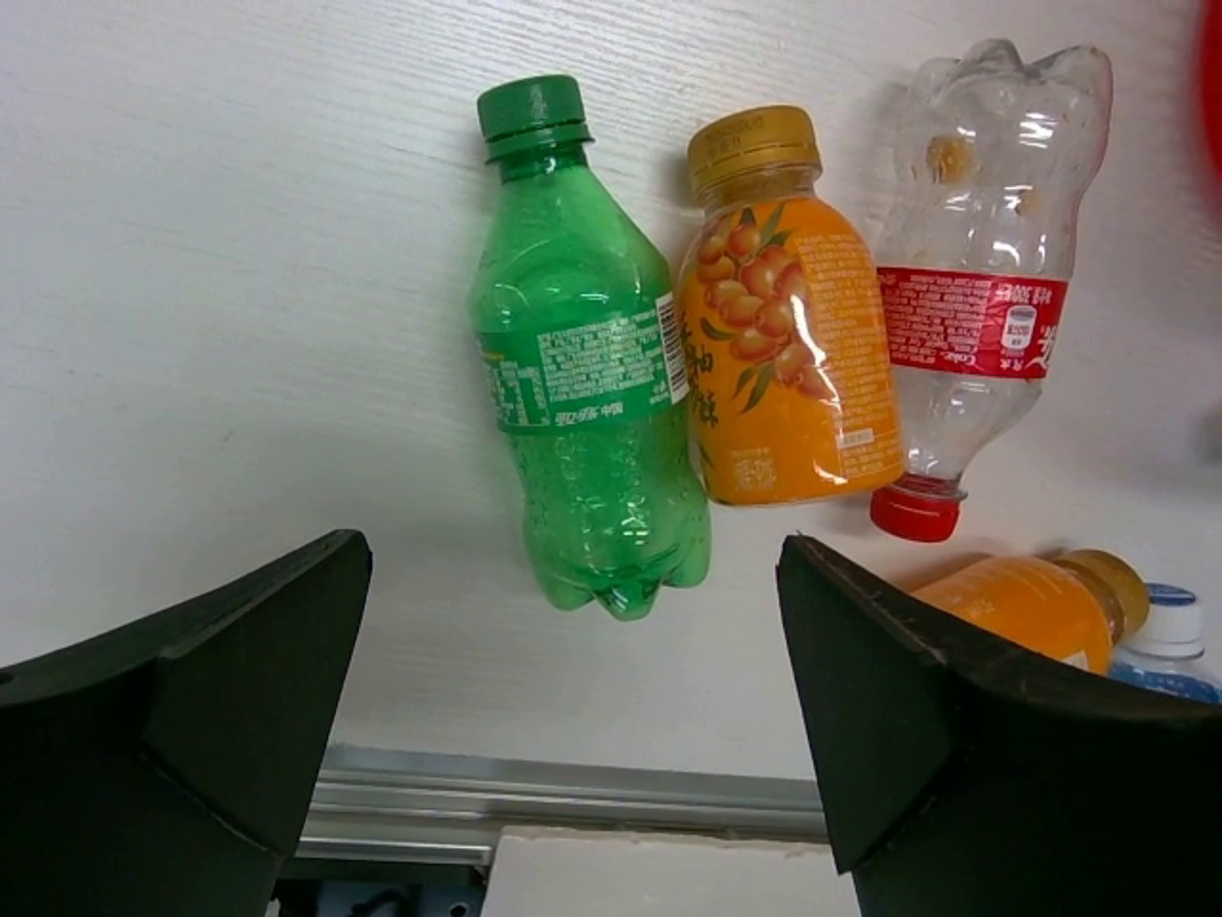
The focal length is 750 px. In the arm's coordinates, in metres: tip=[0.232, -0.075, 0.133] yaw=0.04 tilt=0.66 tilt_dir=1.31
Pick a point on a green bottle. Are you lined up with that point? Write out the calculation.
Green bottle: at (583, 411)
Going straight down, the gripper lands at: (522, 458)
Offset right in the picture ≈ 0.016 m
Offset up in the picture ≈ 0.015 m
Picture right, in the arm's axes = (cos(yaw), sin(yaw)) = (cos(0.04), sin(0.04)) = (0.999, 0.040)
Picture up, in the arm's axes = (-sin(yaw), cos(yaw)) = (-0.040, 0.999)
Move = offset right × picture right + offset up × picture up = 0.016 × (0.999, 0.040) + 0.015 × (-0.040, 0.999) = (0.015, 0.016) m
New position = tip + move = (0.232, -0.075) + (0.015, 0.016) = (0.247, -0.059) m
Distance to move = √(0.015² + 0.016²) = 0.022 m
Lined up (within 0.02 m)? 0.022 ≥ 0.02, so no
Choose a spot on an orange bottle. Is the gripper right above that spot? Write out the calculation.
Orange bottle: at (783, 325)
Going straight down, the gripper lands at: (522, 458)
Offset right in the picture ≈ 0.072 m
Offset up in the picture ≈ 0.038 m
Picture right, in the arm's axes = (cos(yaw), sin(yaw)) = (cos(0.04), sin(0.04)) = (0.999, 0.040)
Picture up, in the arm's axes = (-sin(yaw), cos(yaw)) = (-0.040, 0.999)
Move = offset right × picture right + offset up × picture up = 0.072 × (0.999, 0.040) + 0.038 × (-0.040, 0.999) = (0.070, 0.041) m
New position = tip + move = (0.232, -0.075) + (0.070, 0.041) = (0.302, -0.034) m
Distance to move = √(0.070² + 0.041²) = 0.081 m
Lined up (within 0.02 m)? 0.081 ≥ 0.02, so no
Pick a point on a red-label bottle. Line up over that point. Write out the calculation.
Red-label bottle: at (974, 287)
Going straight down, the gripper lands at: (522, 458)
Offset right in the picture ≈ 0.136 m
Offset up in the picture ≈ 0.049 m
Picture right, in the arm's axes = (cos(yaw), sin(yaw)) = (cos(0.04), sin(0.04)) = (0.999, 0.040)
Picture up, in the arm's axes = (-sin(yaw), cos(yaw)) = (-0.040, 0.999)
Move = offset right × picture right + offset up × picture up = 0.136 × (0.999, 0.040) + 0.049 × (-0.040, 0.999) = (0.134, 0.054) m
New position = tip + move = (0.232, -0.075) + (0.134, 0.054) = (0.366, -0.021) m
Distance to move = √(0.134² + 0.054²) = 0.144 m
Already lined up (within 0.02 m)? 0.144 ≥ 0.02, so no
